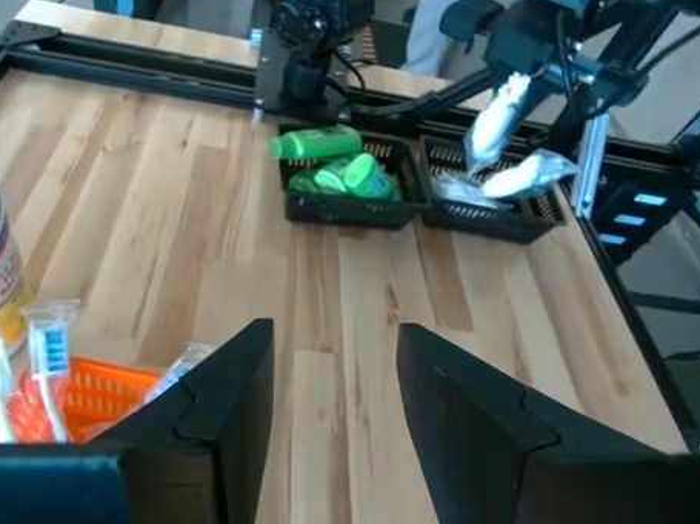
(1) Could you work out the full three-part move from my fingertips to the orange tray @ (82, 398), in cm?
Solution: left by 15.5, down by 14.7, forward by 19.1
